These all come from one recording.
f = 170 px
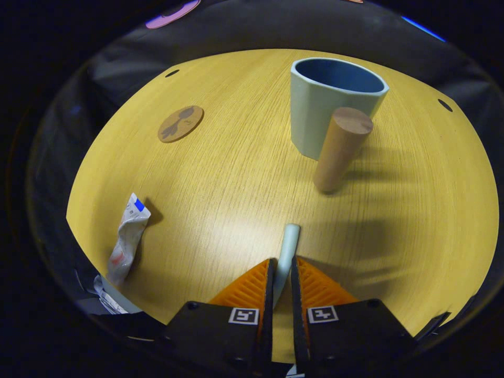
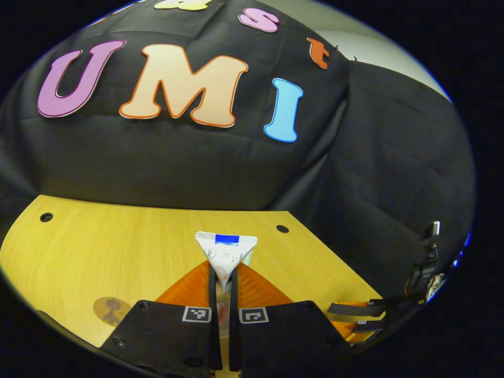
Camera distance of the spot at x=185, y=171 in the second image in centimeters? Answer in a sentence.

Seen from the camera, the spot at x=185, y=171 in the second image lies at a depth of 51.2 centimeters.

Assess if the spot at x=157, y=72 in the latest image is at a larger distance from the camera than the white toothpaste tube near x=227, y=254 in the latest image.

Yes

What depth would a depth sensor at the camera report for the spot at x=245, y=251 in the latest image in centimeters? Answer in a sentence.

In camera coordinates, the spot at x=245, y=251 in the latest image has a depth of 12.7 centimeters.

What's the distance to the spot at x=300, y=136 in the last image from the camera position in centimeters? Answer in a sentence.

Along the camera's viewing axis, the spot at x=300, y=136 in the last image is 65.1 centimeters out.

